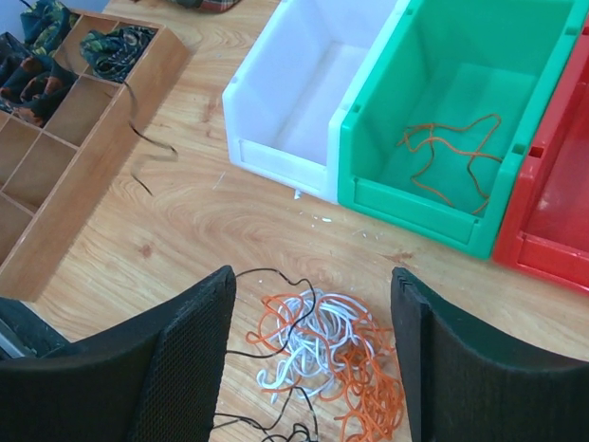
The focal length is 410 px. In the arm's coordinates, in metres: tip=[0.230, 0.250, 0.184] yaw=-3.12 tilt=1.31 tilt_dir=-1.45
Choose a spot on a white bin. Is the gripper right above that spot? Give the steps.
White bin: at (296, 84)
Where the gripper would land: (403, 344)
Error right in the picture ~ -0.084 m
Error up in the picture ~ 0.249 m
Picture right, in the arm's axes = (cos(yaw), sin(yaw)) = (cos(-3.12), sin(-3.12)) = (-1.000, -0.022)
Picture up, in the arm's axes = (-sin(yaw), cos(yaw)) = (0.022, -1.000)
Move = error right * picture right + error up * picture up = -0.084 * (-1.000, -0.022) + 0.249 * (0.022, -1.000) = (0.089, -0.247) m
Goal = tip + move = (0.230, 0.250) + (0.089, -0.247) = (0.319, 0.003) m
Distance to move = sqrt(0.089**2 + (-0.247)**2) = 0.263 m
Lined up (within 0.02 m)? 0.263 >= 0.02, so no
